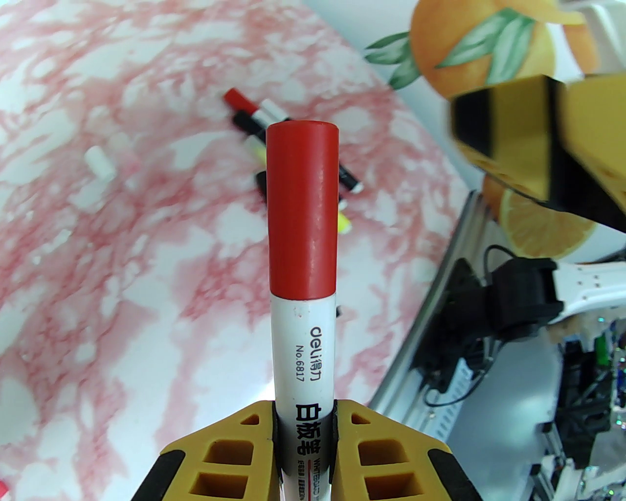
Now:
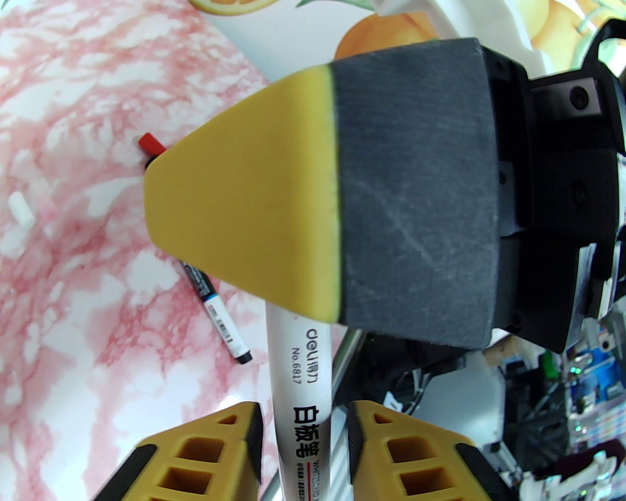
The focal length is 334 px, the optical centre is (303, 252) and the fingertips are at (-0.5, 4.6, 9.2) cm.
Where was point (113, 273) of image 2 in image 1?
[202, 225]
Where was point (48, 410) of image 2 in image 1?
[124, 367]
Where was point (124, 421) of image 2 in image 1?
[207, 376]
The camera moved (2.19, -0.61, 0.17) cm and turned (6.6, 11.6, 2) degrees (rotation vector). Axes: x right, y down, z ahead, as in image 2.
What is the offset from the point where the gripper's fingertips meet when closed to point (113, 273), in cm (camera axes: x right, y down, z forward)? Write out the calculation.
Same point in image 1: (202, 225)
Lens distortion: small
Without the rotation = (202, 225) rotated by (-6.6, -11.6, -2) degrees = (122, 268)
Parallax in x = 122 - 113 = 9 px, too small to triangulate
Depth ≈ 23.4 cm
Right of the camera ≈ -15.3 cm
Down from the camera ≈ 1.7 cm
From the fingertips = (right, down, depth) - fingertips = (-15.3, 1.7, 23.4) - (-0.5, 4.6, 9.2) = (-14.8, -2.9, 14.2) cm
Between the fingers? no
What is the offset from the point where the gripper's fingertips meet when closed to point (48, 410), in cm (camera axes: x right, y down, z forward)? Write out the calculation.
Same point in image 1: (124, 367)
Lens distortion: too large to triangulate
Depth ≈ 15.0 cm
Right of the camera ≈ -17.6 cm
Down from the camera ≈ 11.0 cm
From the fingertips = (right, down, depth) - fingertips = (-17.6, 11.0, 15.0) - (-0.5, 4.6, 9.2) = (-17.1, 6.4, 5.8) cm
Between the fingers? no
